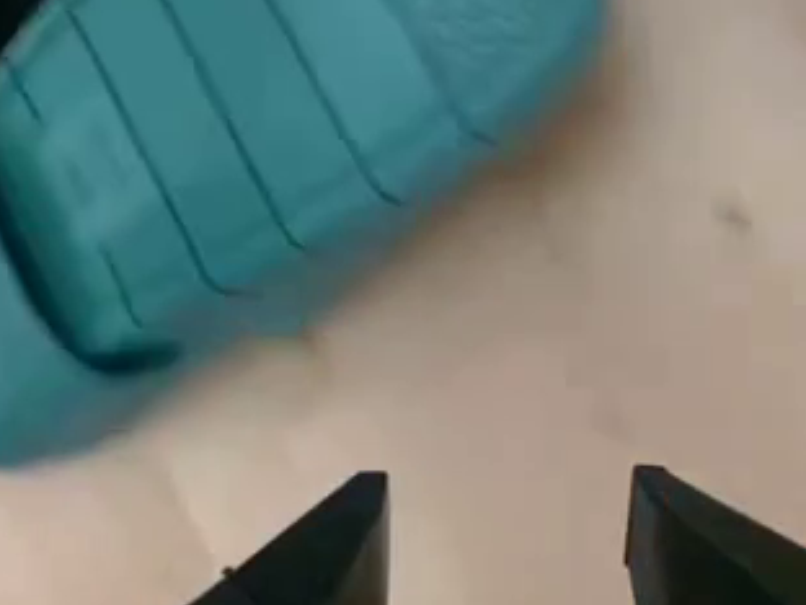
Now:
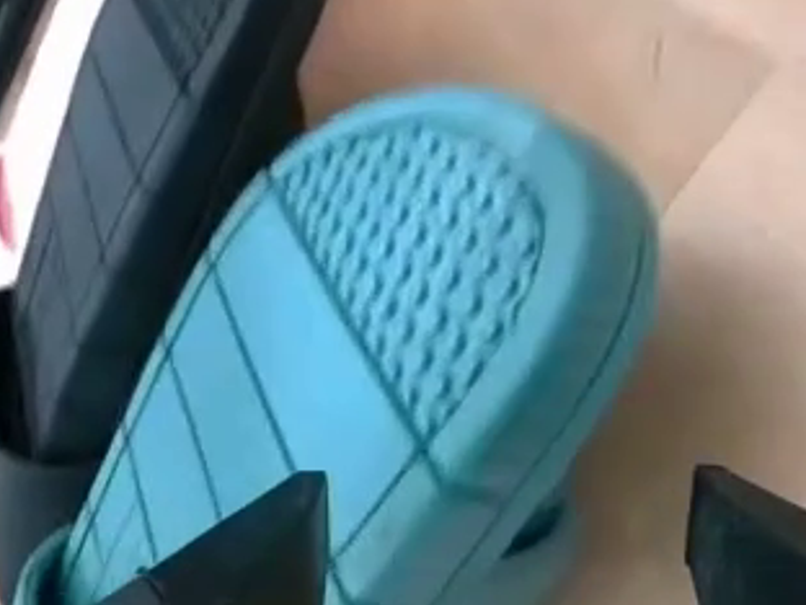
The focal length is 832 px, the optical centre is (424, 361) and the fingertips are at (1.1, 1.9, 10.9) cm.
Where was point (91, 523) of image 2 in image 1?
[17, 80]
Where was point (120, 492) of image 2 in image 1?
[67, 61]
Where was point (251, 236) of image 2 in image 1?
out of view
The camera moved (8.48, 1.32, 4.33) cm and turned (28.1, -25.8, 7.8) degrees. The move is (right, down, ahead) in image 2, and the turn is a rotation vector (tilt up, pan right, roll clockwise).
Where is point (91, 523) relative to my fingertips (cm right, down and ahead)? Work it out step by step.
Same point in image 1: (17, 80)
Lens distortion: small
Corrected for the turn = (17, 80) rotated by (-28.1, 25.8, -7.8) degrees = (428, 538)
Parallax in x = 428 - 91 = 337 px
Pixels from centre = 428 - 424 = 4 px
Depth = (focal length * move right - pixels from centre * move ahead) / parallax = (832 * 8.48 - 4 * 4.33) / 337 = (7055.36 - 17.32) / 337 = 7038.04 / 337 = 20.9 cm
Right of the camera = (x - centre x) * depth / focal length = (91 - 424) * 20.9 / 832 = -8.4 cm
Down from the camera = (y - centre y) * depth / focal length = (523 - 361) * 20.9 / 832 = 4.1 cm
From the fingertips = (right, down, depth) - fingertips = (-8.4, 4.1, 20.9) - (1.1, 1.9, 10.9) = (-9.5, 2.2, 10.0) cm
Between the fingers? no
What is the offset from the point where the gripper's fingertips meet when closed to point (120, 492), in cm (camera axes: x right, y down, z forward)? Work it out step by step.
Same point in image 1: (67, 61)
Lens distortion: small
Corrected for the turn = (67, 61) rotated by (-28.1, 25.8, -7.8) degrees = (467, 515)
Parallax in x = 467 - 120 = 347 px
Pixels from centre = 467 - 424 = 43 px
Depth = (focal length * move right - pixels from centre * move ahead) / parallax = (832 * 8.48 - 43 * 4.33) / 347 = (7055.36 - 186.19) / 347 = 6869.17 / 347 = 19.8 cm
Right of the camera = (x - centre x) * depth / focal length = (120 - 424) * 19.8 / 832 = -7.2 cm
Down from the camera = (y - centre y) * depth / focal length = (492 - 361) * 19.8 / 832 = 3.1 cm
From the fingertips = (right, down, depth) - fingertips = (-7.2, 3.1, 19.8) - (1.1, 1.9, 10.9) = (-8.3, 1.2, 8.9) cm
Between the fingers? no
